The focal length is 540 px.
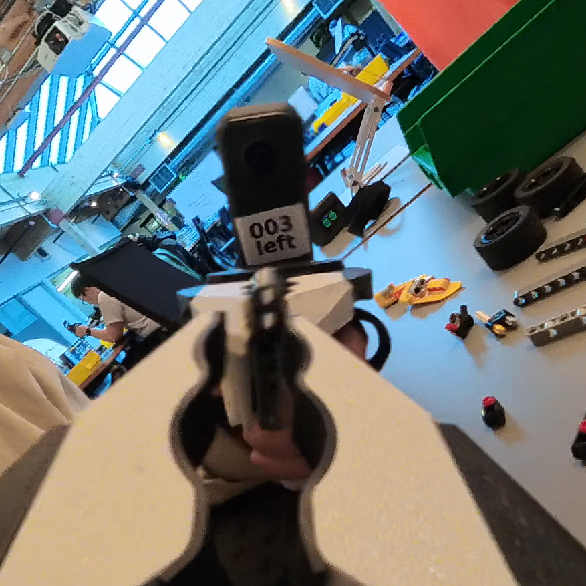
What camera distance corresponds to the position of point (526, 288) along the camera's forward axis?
0.337m

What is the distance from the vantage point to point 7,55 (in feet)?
15.155

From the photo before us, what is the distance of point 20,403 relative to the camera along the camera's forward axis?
36.6cm

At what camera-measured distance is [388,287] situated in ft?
1.634

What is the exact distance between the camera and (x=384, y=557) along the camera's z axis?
0.067 metres

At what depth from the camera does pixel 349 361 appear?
0.367 feet

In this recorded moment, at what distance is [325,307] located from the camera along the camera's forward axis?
194 millimetres
